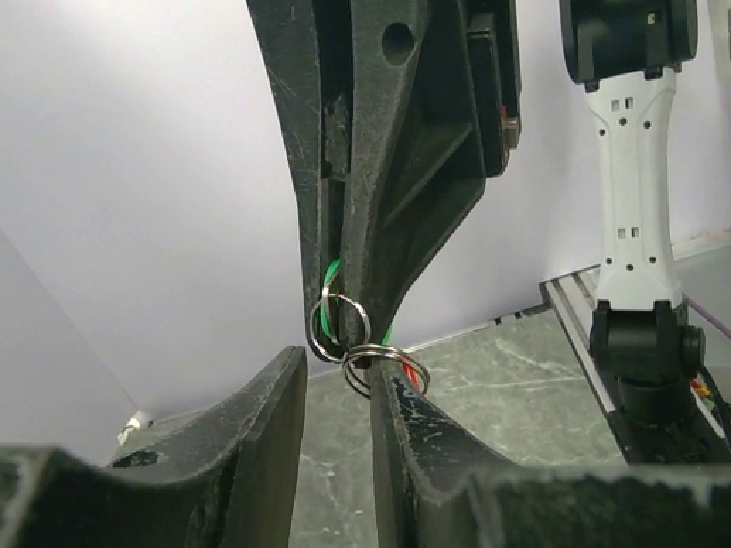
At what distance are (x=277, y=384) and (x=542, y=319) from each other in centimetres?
69.0

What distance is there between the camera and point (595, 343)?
19.27 inches

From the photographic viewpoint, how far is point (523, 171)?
73.4cm

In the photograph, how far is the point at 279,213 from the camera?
0.77 m

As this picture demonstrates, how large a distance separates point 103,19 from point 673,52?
0.61m

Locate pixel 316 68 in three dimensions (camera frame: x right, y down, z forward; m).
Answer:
(-0.013, -0.052, 0.141)

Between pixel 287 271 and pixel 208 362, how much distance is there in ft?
0.73

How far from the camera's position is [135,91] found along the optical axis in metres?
0.70

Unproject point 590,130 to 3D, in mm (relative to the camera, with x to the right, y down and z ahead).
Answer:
(284, -181, 707)

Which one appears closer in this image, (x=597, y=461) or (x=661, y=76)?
(x=661, y=76)

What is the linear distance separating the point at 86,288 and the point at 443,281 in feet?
1.78

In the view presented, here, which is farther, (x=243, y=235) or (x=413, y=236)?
(x=243, y=235)

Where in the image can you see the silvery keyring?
[388,366]

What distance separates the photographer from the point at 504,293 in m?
0.82

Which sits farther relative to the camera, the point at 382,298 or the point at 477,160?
the point at 477,160

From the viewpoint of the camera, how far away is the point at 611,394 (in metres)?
0.60

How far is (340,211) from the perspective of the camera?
145 mm

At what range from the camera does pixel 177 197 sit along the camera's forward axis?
0.76 meters
